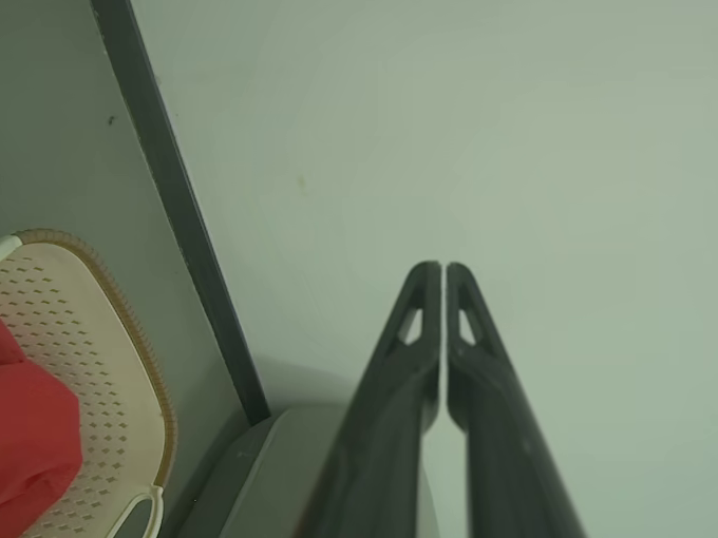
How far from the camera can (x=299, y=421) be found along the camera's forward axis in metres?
0.825

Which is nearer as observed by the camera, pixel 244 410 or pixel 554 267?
pixel 554 267

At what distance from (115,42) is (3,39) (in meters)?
0.137

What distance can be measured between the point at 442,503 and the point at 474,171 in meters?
0.630

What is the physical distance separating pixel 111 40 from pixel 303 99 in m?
0.241

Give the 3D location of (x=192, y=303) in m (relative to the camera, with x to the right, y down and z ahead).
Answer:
(-0.251, 0.053, 0.822)

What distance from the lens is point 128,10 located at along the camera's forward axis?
0.627 m

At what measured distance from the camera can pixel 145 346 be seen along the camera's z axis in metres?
0.519

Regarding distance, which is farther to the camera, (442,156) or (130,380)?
(442,156)

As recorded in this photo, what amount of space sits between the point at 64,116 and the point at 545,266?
2.003 ft

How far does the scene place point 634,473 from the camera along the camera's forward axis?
0.837 m

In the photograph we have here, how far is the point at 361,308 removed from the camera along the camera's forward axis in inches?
30.99

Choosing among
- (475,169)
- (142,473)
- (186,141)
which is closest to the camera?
(142,473)

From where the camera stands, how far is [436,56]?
0.573 metres

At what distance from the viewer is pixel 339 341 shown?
0.831m

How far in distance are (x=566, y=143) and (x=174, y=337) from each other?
607 mm

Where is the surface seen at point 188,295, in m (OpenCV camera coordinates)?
(-0.255, 0.041, 0.812)

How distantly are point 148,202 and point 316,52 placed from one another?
1.020 ft

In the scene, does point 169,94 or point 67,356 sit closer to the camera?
point 67,356

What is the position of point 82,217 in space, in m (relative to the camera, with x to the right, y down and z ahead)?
(-0.316, -0.059, 0.628)

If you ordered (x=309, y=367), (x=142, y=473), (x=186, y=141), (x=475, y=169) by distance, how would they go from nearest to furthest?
1. (x=142, y=473)
2. (x=475, y=169)
3. (x=186, y=141)
4. (x=309, y=367)

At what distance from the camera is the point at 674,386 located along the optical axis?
0.723 meters

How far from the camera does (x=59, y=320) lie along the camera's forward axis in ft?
1.669
